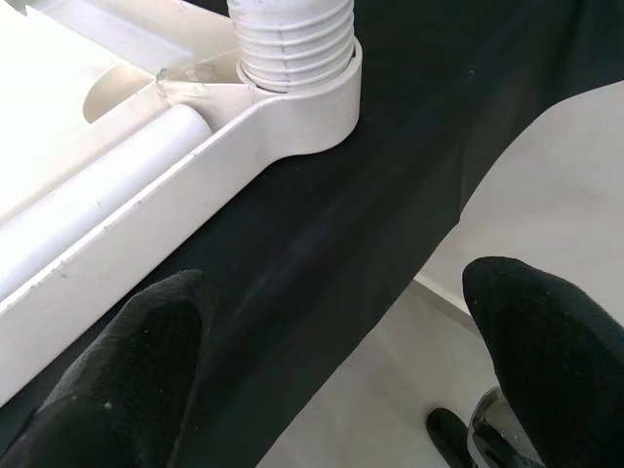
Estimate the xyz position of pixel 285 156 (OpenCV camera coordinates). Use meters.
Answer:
(-0.019, -0.045, 0.234)

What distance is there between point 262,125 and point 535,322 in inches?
6.51

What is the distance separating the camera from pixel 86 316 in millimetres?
173

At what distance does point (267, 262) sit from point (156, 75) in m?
0.13

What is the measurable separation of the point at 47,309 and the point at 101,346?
0.11 m

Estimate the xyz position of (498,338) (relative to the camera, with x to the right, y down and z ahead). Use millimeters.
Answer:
(39, 23, 85)

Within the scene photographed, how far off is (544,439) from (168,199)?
161mm

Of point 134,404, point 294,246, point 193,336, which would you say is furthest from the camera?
point 294,246

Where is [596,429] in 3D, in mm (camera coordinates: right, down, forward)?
(43, 30, 62)

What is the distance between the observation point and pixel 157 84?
0.22 meters

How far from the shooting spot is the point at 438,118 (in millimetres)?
257

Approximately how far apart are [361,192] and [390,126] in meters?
0.06

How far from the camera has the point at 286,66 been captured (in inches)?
7.35

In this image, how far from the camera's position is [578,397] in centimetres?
6.4

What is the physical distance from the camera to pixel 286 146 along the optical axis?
0.23 metres

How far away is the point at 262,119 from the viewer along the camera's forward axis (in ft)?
0.67

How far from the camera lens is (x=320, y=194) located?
22.3 centimetres

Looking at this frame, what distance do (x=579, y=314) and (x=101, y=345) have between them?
8.2 centimetres

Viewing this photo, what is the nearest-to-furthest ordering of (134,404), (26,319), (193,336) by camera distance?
(134,404) → (193,336) → (26,319)

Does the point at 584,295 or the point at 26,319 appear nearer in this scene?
the point at 584,295

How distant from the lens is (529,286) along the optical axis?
0.08 metres

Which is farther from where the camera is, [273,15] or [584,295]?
[273,15]

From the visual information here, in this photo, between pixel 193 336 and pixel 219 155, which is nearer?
pixel 193 336
